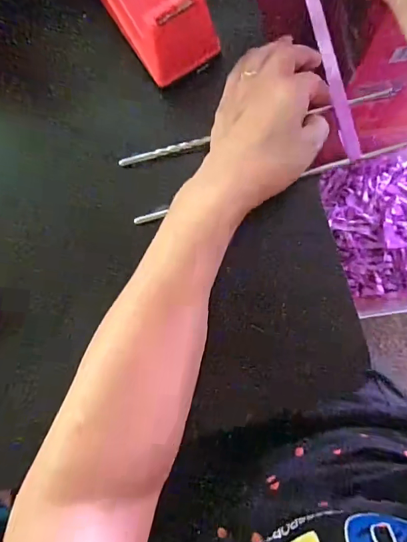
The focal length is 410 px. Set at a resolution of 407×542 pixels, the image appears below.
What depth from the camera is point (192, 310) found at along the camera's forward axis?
27.2cm

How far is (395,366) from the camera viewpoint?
1044 millimetres

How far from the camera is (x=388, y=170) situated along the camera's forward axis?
2.452 feet

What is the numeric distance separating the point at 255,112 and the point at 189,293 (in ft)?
0.43

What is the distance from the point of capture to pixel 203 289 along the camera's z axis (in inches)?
10.89

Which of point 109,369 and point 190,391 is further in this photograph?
point 190,391

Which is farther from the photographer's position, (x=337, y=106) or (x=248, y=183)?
(x=337, y=106)

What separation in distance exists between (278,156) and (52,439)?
0.753 ft

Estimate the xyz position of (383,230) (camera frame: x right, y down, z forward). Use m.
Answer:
(0.318, -0.073, 0.703)

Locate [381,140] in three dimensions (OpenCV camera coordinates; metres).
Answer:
(0.334, -0.244, 0.737)

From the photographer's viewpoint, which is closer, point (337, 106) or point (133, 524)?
point (133, 524)

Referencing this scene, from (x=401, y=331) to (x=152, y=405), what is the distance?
94.9cm

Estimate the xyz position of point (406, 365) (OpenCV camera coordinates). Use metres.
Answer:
(0.523, 0.241, 1.043)

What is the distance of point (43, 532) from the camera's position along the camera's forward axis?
24.0 cm

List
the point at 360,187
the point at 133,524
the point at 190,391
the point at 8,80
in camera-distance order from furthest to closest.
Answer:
the point at 360,187, the point at 8,80, the point at 190,391, the point at 133,524

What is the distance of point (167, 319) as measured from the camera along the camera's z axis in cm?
25.9

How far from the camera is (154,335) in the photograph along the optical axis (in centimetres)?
25.8

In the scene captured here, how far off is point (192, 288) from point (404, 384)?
38.38 inches

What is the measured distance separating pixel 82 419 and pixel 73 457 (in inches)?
0.82

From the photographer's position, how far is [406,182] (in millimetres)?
753

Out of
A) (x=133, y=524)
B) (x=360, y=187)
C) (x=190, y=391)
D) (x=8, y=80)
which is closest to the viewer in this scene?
(x=133, y=524)

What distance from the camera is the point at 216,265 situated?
27.8 centimetres

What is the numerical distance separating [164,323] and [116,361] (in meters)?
0.04
